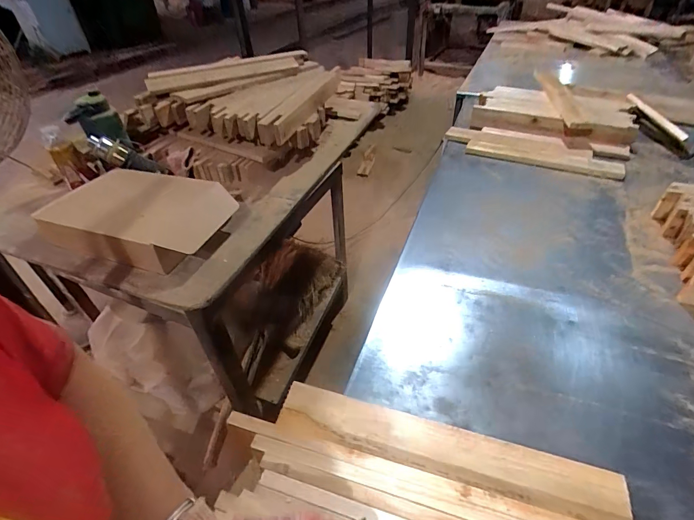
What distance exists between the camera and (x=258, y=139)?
1158 millimetres

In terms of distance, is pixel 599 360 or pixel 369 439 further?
pixel 599 360

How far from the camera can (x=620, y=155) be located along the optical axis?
1.195 meters

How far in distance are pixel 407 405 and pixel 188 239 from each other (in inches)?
22.89

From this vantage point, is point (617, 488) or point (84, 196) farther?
point (84, 196)

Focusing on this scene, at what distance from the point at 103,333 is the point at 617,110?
6.200ft

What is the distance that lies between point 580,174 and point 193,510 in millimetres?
1267

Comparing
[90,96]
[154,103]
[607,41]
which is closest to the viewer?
[90,96]

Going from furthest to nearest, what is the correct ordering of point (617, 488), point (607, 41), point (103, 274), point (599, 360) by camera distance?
point (607, 41), point (103, 274), point (599, 360), point (617, 488)

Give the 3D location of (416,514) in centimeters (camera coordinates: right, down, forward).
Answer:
(8.2, 29.9, 43.8)

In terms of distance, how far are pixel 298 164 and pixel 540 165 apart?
0.800 metres

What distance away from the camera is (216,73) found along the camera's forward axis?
1.224 metres

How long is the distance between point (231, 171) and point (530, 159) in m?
0.988

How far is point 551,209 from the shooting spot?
1.029 meters

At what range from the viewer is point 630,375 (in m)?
0.658

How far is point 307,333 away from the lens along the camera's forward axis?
1.428 metres

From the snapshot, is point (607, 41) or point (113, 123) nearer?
point (113, 123)

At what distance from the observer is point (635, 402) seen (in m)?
0.617

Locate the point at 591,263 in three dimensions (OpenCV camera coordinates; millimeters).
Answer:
(564, 9, 859)

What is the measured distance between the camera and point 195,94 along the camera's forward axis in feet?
4.090

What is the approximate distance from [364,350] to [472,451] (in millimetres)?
250

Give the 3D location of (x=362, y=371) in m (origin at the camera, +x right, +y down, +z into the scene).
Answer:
(0.028, 0.202, 0.675)

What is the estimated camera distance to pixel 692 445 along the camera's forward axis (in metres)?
0.567
